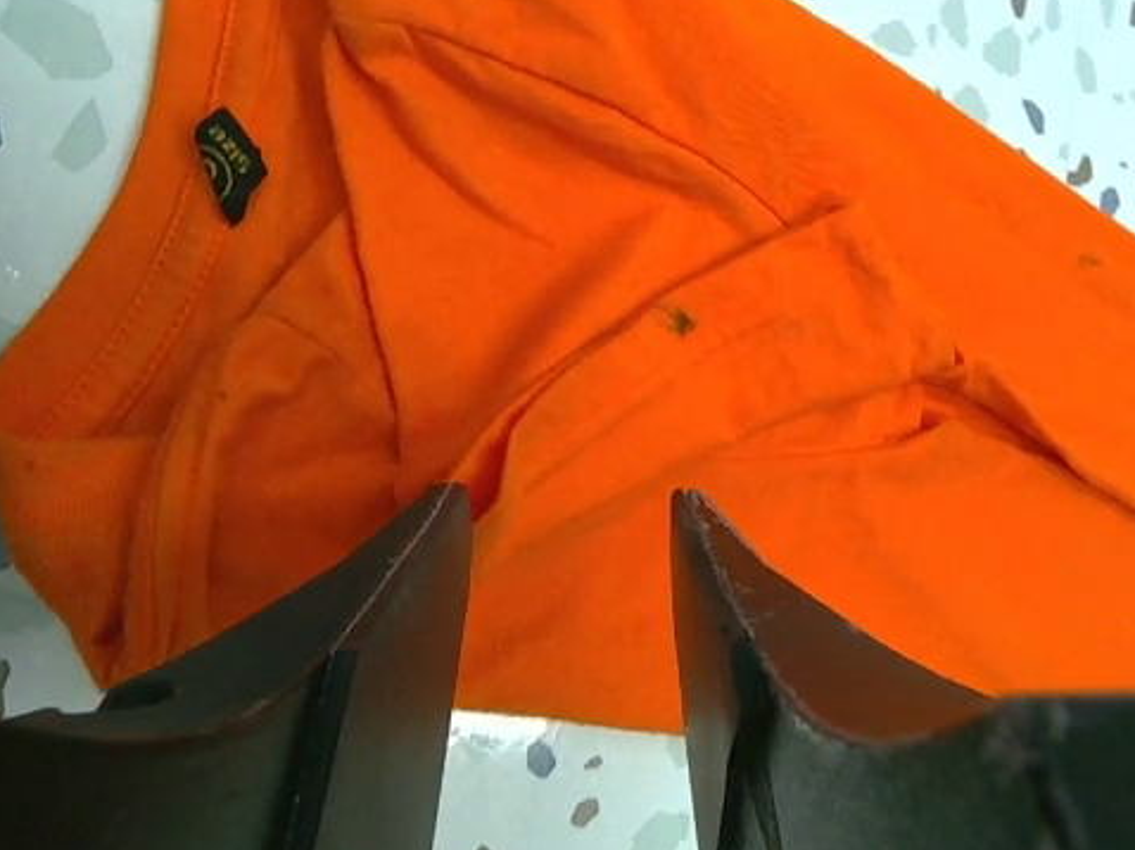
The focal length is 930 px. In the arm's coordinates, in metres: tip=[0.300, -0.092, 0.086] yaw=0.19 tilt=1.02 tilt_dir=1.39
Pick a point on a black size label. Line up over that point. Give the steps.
Black size label: at (231, 157)
Spot straight below the gripper: (411, 480)
Offset right in the image: about -0.042 m
Offset up in the image: about 0.066 m
Image right, in the arm's axes = (cos(yaw), sin(yaw)) = (cos(0.19), sin(0.19)) = (0.982, 0.189)
Image up, in the arm's axes = (-sin(yaw), cos(yaw)) = (-0.189, 0.982)
Move = offset right * image right + offset up * image up = -0.042 * (0.982, 0.189) + 0.066 * (-0.189, 0.982) = (-0.054, 0.057) m
Target = tip + move = (0.300, -0.092) + (-0.054, 0.057) = (0.246, -0.035) m
Distance to move = sqrt((-0.054)^2 + 0.057^2) = 0.079 m
Lined up before moving (within 0.02 m)? 0.079 >= 0.02, so no
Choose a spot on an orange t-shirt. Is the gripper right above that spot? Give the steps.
Orange t-shirt: at (599, 238)
Spot straight below the gripper: (411, 480)
Offset right in the image: about 0.045 m
Offset up in the image: about 0.060 m
Image right, in the arm's axes = (cos(yaw), sin(yaw)) = (cos(0.19), sin(0.19)) = (0.982, 0.189)
Image up, in the arm's axes = (-sin(yaw), cos(yaw)) = (-0.189, 0.982)
Move = offset right * image right + offset up * image up = 0.045 * (0.982, 0.189) + 0.060 * (-0.189, 0.982) = (0.033, 0.067) m
Target = tip + move = (0.300, -0.092) + (0.033, 0.067) = (0.333, -0.025) m
Distance to move = sqrt(0.033^2 + 0.067^2) = 0.075 m
Lined up (within 0.02 m)? 0.075 >= 0.02, so no
